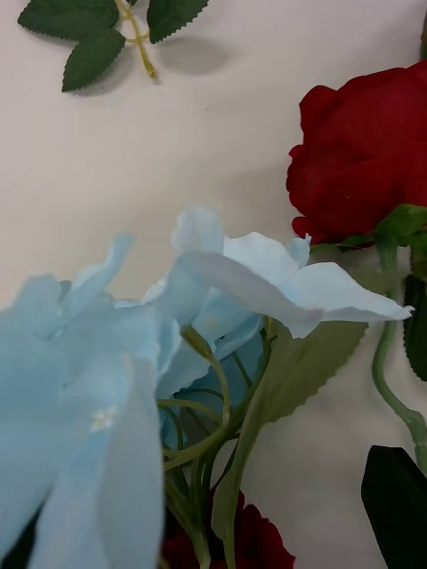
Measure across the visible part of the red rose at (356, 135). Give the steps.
True span ≈ 5.8 cm
Opposite edges: (356, 78), (356, 232)
Span in the image = 232 - 78 = 154 px
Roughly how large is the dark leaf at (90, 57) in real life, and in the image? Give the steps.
True span ≈ 4.4 cm
Opposite edges: (63, 85), (116, 32)
Span in the image = √((116 - 63)² + (85 - 32)²) = 75 px
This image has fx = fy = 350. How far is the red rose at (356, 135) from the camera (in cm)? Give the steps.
Distance = focal length · true span / span in the image = 350 · 5.8 / 154 = 13.2 cm
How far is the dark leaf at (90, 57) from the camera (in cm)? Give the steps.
Distance = focal length · true span / span in the image = 350 · 4.4 / 75 = 20.5 cm
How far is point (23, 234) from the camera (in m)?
0.19
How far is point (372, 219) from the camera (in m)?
0.13
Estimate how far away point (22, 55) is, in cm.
20.9
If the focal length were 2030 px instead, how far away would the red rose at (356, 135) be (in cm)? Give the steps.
Distance = focal length · true span / span in the image = 2030 · 5.8 / 154 = 76.5 cm
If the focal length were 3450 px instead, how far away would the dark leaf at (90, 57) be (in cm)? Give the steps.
Distance = focal length · true span / span in the image = 3450 · 4.4 / 75 = 202.4 cm
